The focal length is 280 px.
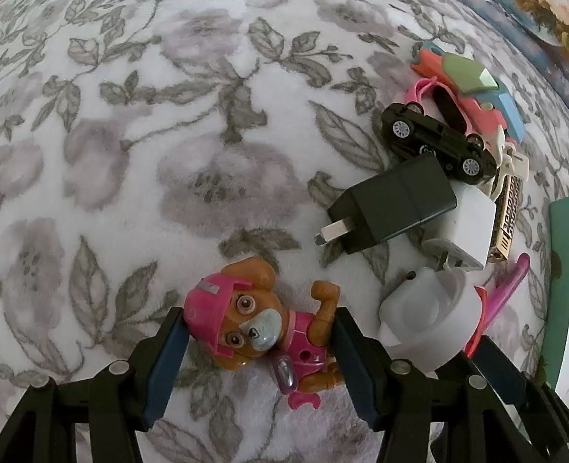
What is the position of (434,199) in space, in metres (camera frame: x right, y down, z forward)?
(0.068, -0.015, 0.113)

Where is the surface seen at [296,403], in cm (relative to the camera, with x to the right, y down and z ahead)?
(0.7, 7.7, 11.0)

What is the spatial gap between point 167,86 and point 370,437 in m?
0.241

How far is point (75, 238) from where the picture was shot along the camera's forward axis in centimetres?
12.0

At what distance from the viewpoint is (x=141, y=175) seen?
0.438ft

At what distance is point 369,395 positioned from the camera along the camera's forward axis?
0.069 metres

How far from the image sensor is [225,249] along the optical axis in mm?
133

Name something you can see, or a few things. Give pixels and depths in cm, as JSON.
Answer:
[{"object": "floral blanket", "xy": [175, 118], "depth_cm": 14.3}]

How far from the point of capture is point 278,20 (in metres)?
0.172

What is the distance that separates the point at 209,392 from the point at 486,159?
0.196 m

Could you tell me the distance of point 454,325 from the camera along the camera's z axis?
0.096m

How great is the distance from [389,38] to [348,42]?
1.90 inches

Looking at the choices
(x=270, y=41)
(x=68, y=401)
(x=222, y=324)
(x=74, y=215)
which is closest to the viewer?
(x=68, y=401)

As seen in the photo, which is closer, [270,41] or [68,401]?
[68,401]

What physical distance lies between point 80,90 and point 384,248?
0.221 meters

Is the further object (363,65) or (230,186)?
(363,65)

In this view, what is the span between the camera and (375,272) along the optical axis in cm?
14.4

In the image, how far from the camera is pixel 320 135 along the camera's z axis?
155mm
